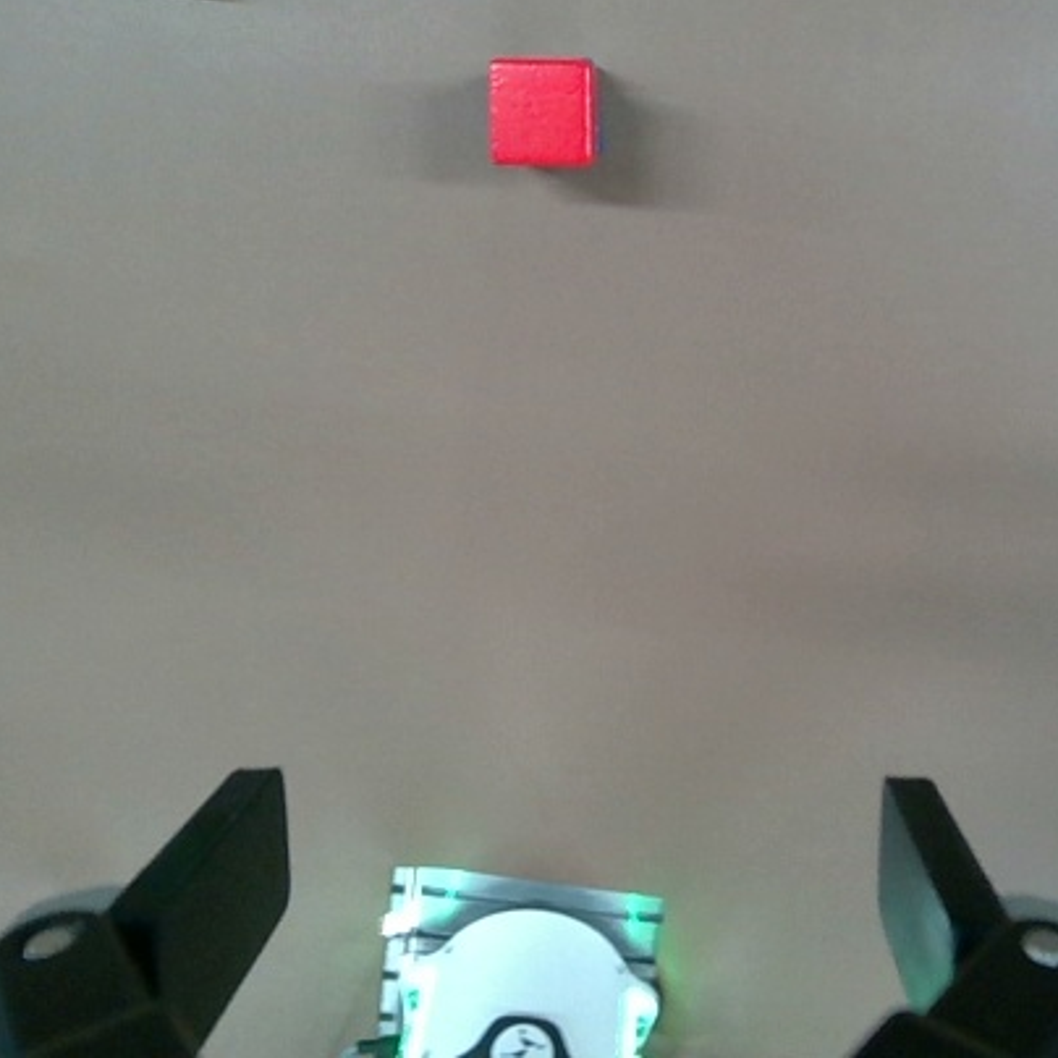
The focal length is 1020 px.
the red block grip opening (cm):
5
